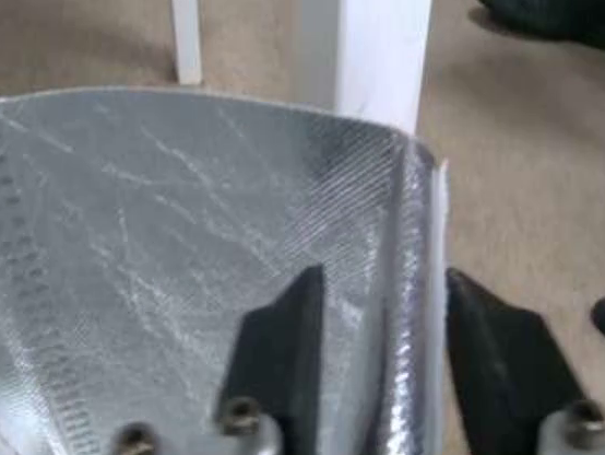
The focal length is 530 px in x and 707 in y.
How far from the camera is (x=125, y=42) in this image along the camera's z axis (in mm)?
784

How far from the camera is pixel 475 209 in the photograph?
574 mm

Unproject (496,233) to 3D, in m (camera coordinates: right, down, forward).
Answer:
(0.205, 0.005, 0.548)

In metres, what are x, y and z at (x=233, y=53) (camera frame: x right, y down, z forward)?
(-0.095, -0.182, 0.774)

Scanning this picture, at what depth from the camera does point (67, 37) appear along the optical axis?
78.3 centimetres

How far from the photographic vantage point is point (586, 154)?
0.658 metres

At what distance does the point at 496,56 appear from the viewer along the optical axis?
2.688 ft

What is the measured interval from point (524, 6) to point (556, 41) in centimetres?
7.8

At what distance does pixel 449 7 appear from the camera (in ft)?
3.026

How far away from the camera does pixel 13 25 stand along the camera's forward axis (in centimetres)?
79.7

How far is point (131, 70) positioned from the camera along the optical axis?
73.2cm

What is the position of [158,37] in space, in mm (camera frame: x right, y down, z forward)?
(-203, -202, 797)

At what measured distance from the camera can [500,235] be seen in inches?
21.61

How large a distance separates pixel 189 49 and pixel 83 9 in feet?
0.851
